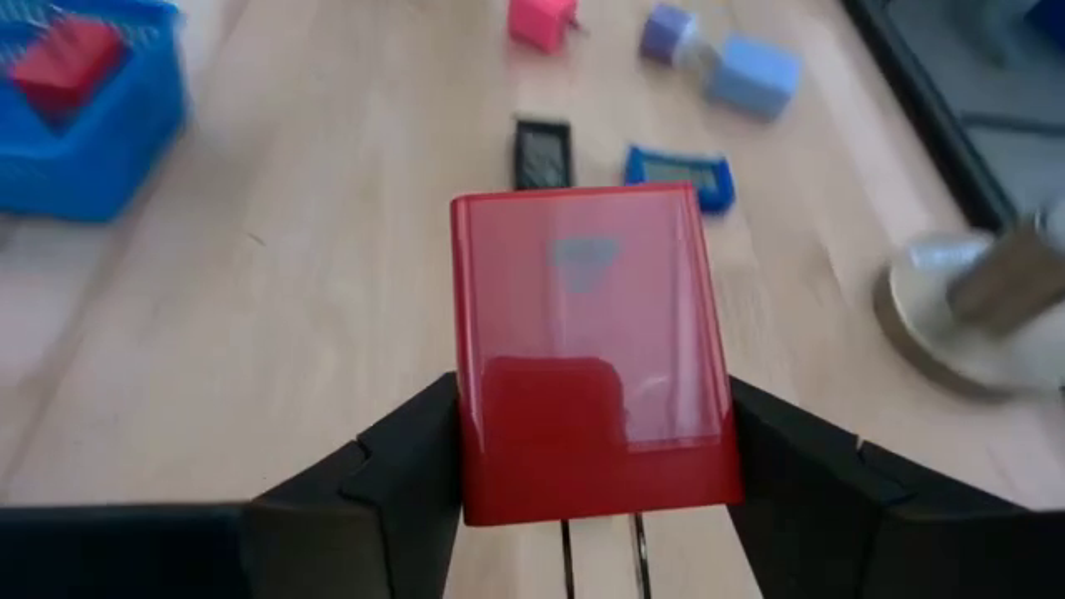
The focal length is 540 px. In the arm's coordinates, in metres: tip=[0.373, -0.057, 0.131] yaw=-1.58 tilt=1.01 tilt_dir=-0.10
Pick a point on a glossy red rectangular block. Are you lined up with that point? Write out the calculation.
Glossy red rectangular block: pixel (591, 341)
Going straight down, the gripper lands at: (588, 391)
Gap right in the image: about -0.006 m
Gap up in the image: about -0.004 m
Image right, in the arm's axes = (cos(yaw), sin(yaw)) = (cos(-1.58), sin(-1.58)) = (-0.009, -1.000)
Image up, in the arm's axes = (-sin(yaw), cos(yaw)) = (1.000, -0.009)
Move = gap right * image right + gap up * image up = -0.006 * (-0.009, -1.000) + (-0.004) * (1.000, -0.009) = (-0.004, 0.006) m
Goal = tip + move = (0.373, -0.057) + (-0.004, 0.006) = (0.369, -0.051) m
Distance to move = sqrt((-0.004)^2 + 0.006^2) = 0.007 m
Lined up (within 0.02 m)? 0.007 < 0.02, so yes
